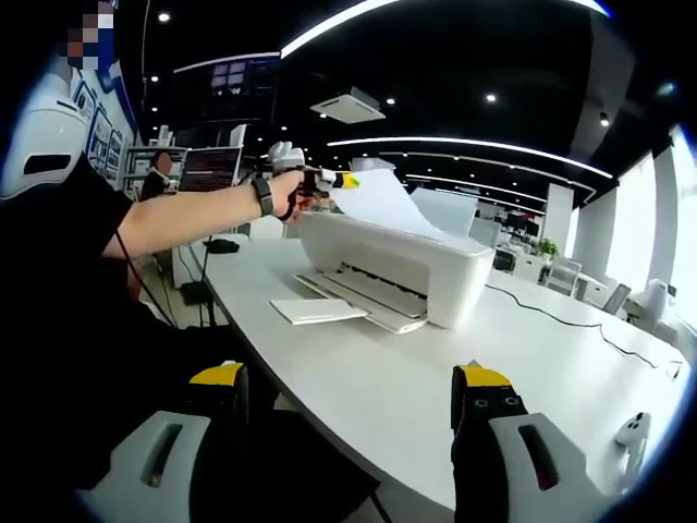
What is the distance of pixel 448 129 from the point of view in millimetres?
3494

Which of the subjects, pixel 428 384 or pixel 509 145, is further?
pixel 509 145

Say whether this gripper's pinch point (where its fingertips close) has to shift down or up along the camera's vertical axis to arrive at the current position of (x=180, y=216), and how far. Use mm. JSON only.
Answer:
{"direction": "up", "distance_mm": 128}

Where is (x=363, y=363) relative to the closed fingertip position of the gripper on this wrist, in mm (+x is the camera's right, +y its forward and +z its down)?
(7, 143, 69)

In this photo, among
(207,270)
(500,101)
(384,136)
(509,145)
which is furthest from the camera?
(384,136)

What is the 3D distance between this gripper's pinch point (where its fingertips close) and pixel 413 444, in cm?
12.0

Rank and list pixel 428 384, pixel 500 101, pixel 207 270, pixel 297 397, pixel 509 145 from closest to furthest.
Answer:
pixel 297 397, pixel 428 384, pixel 207 270, pixel 500 101, pixel 509 145

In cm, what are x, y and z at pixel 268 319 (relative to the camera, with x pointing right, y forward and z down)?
(-12.4, 33.4, 8.6)

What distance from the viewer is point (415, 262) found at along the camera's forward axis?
33.5 cm

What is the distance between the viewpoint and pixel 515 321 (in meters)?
0.434

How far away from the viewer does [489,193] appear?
4.338m

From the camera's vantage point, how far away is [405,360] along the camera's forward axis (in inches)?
11.24

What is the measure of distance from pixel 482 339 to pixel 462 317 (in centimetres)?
5.9

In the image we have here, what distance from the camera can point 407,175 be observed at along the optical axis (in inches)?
184.81

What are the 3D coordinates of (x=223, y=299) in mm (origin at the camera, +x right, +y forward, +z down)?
(-225, 367, 62)

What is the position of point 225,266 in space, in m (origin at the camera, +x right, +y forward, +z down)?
(-0.311, 0.524, 0.005)

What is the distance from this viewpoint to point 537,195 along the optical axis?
3.827 m

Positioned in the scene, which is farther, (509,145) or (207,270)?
(509,145)

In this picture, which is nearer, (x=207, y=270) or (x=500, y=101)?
(x=207, y=270)

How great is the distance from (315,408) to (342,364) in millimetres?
80

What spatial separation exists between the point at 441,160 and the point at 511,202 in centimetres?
191.8

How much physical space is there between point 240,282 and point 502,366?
1.685 feet

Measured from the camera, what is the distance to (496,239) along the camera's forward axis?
1.232m

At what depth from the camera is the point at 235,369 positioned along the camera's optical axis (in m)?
0.094

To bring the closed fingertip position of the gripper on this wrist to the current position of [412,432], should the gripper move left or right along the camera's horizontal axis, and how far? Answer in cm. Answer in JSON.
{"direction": "right", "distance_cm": 4.9}

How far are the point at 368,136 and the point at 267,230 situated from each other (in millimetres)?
3335

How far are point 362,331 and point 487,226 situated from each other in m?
1.328
